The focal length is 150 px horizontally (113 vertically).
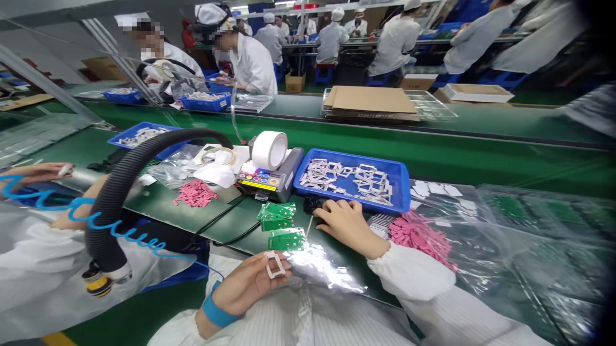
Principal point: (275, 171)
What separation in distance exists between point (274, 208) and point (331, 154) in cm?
26.0

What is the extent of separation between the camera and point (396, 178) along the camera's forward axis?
386 mm

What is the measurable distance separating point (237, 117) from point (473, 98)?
205.5 centimetres

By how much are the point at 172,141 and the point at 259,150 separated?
0.15 metres

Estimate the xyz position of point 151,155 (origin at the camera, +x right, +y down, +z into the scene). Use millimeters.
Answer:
(-185, -31, 225)

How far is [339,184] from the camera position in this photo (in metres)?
0.43

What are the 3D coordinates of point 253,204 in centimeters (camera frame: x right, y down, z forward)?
(-6.4, 13.5, 44.7)

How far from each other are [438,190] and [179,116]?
60.71 inches

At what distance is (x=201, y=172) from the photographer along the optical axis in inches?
13.21

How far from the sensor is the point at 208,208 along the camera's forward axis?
1.372 feet

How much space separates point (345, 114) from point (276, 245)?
72.4 centimetres

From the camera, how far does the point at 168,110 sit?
39.41 inches

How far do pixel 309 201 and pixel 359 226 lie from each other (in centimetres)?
12.9

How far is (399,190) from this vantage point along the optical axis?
0.35 m

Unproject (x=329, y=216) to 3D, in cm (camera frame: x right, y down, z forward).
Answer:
(10.6, 11.8, 29.2)

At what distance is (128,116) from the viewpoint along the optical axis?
1477mm

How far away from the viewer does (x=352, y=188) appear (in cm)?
41.4

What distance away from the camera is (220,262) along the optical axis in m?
0.45
